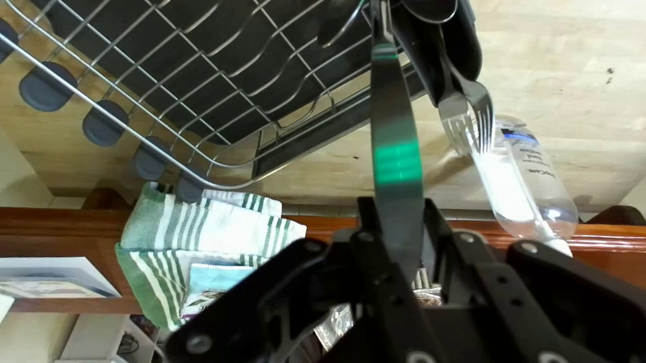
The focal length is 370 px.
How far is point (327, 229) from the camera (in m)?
0.518
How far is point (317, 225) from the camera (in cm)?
51.9
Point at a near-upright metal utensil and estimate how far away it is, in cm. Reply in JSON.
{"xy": [395, 144], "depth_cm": 15.1}
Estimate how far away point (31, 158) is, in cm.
61.3
